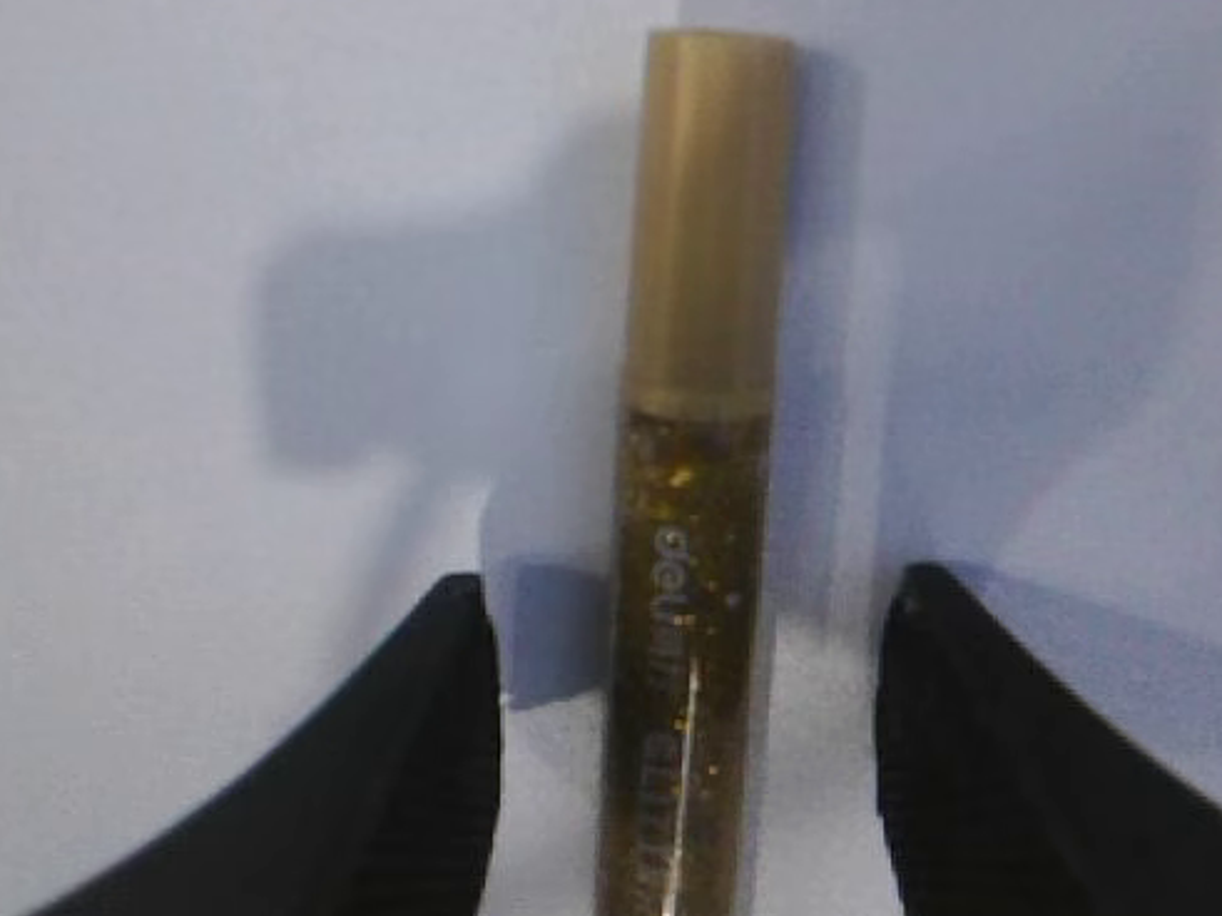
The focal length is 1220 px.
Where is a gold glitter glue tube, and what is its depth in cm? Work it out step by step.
Pixel: (720, 90)
Opposite edges: (616, 508), (762, 519)
Apparent size = sqrt((762 - 616)^2 + (519 - 508)^2) = 146 px
Real size ≈ 1.3 cm
Distance from the camera = focal length * real size / apparent size = 1220 * 1.3 / 146 = 10.9 cm
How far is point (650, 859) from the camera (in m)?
0.11
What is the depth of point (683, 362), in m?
0.10
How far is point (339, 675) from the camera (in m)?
0.14
